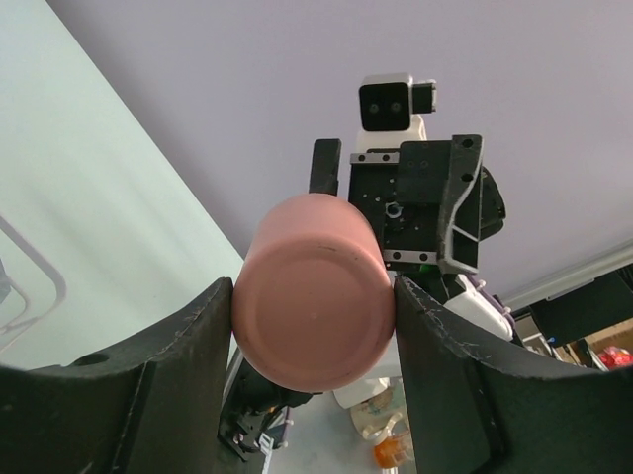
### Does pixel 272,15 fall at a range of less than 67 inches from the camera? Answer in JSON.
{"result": true}

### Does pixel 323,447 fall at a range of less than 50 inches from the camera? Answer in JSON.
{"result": true}

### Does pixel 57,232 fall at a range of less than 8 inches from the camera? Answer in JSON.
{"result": false}

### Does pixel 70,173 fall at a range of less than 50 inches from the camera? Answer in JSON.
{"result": true}

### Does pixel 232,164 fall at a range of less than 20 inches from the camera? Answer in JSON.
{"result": false}

